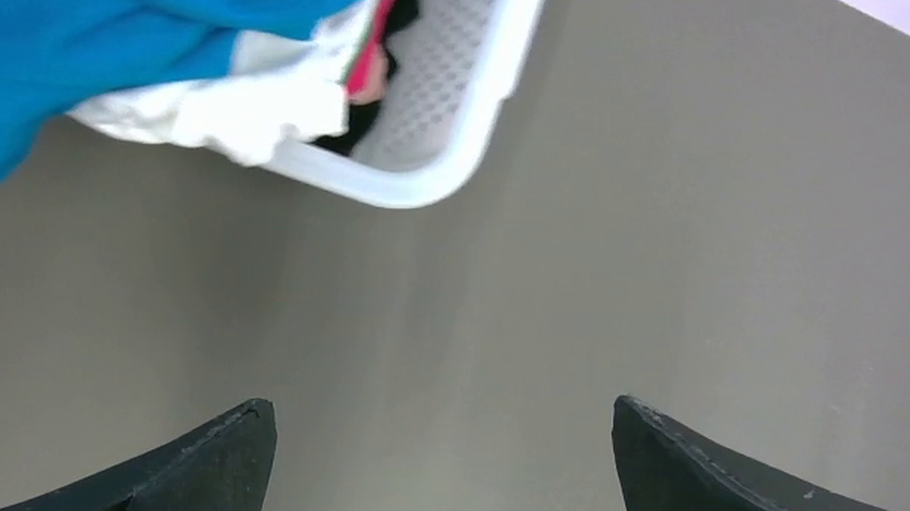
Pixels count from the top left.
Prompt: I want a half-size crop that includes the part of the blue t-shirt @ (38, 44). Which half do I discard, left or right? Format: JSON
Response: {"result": "right"}

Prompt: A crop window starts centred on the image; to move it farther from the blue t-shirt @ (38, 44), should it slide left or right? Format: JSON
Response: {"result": "right"}

